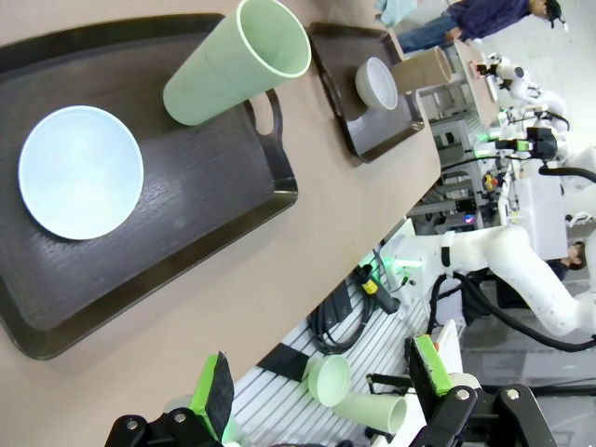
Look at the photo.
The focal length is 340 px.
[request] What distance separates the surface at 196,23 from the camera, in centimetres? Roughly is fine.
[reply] Roughly 39 cm from the viewpoint.
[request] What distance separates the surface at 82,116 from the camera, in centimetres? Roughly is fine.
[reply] Roughly 24 cm from the viewpoint.
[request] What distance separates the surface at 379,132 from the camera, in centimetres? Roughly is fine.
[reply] Roughly 70 cm from the viewpoint.
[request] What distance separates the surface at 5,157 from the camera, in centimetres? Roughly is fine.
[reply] Roughly 22 cm from the viewpoint.
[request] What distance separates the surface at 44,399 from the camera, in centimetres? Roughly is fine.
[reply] Roughly 22 cm from the viewpoint.
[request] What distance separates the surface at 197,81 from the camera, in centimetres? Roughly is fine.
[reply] Roughly 29 cm from the viewpoint.
